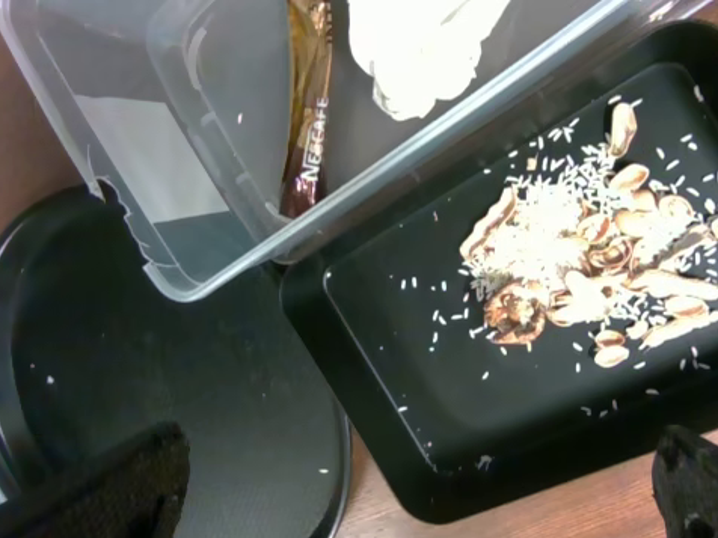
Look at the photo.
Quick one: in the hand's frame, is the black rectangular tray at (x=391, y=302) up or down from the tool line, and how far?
down: 8.4 centimetres
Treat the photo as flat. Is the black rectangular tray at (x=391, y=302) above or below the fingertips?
above
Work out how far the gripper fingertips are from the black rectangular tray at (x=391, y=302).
23.3 centimetres
